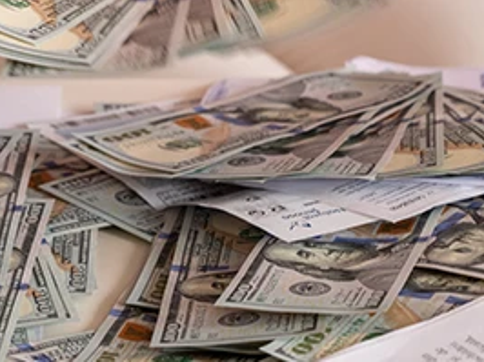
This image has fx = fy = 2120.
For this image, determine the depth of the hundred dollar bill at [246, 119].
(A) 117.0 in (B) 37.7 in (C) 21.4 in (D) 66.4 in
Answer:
(B)
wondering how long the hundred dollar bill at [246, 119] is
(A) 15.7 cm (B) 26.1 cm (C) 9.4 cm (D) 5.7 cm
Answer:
(A)
